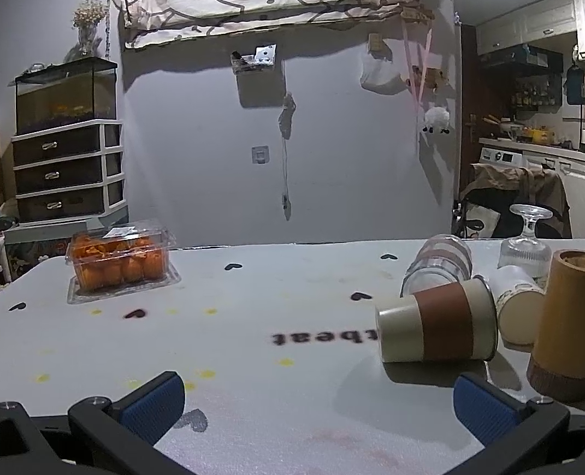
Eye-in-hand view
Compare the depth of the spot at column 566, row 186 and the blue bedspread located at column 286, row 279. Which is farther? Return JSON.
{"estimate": null}
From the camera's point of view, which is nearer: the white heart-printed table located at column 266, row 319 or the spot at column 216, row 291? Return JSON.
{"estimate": "white heart-printed table located at column 266, row 319"}
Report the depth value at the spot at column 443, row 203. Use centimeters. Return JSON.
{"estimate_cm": 135}
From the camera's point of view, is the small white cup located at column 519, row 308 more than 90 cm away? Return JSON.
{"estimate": false}
